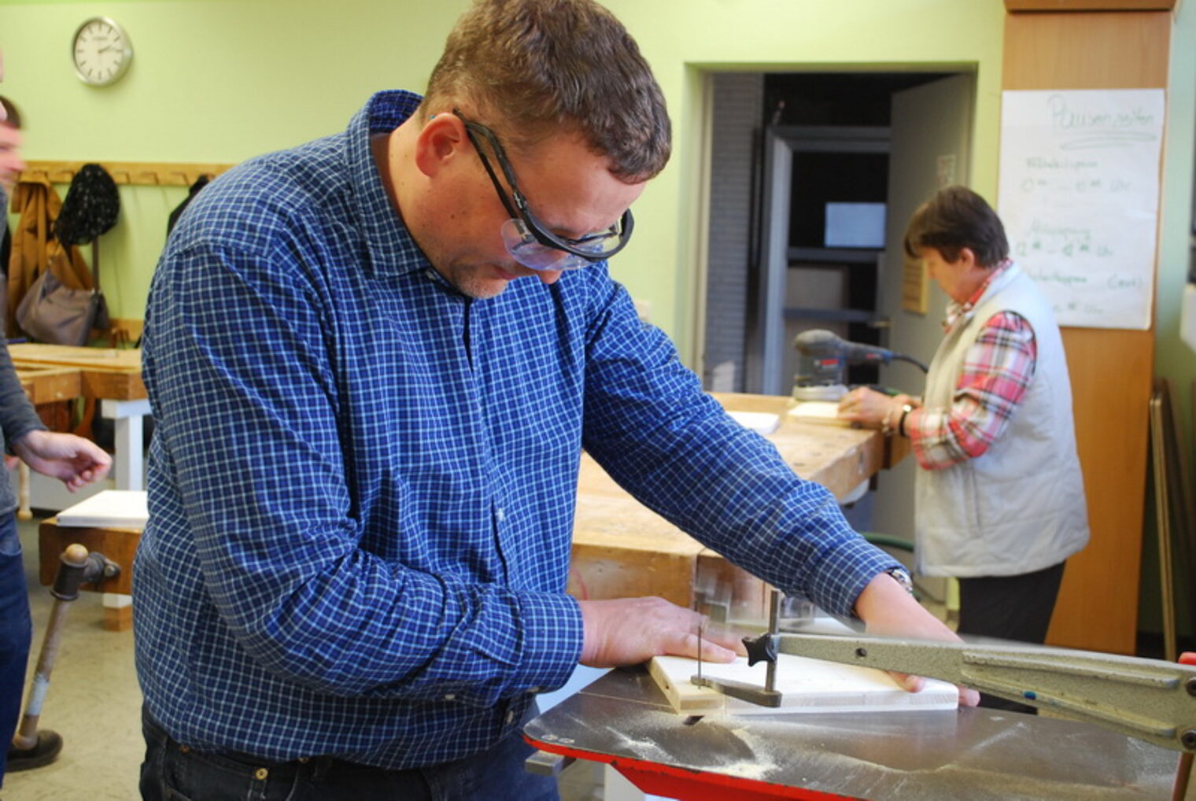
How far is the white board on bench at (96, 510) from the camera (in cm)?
242.4
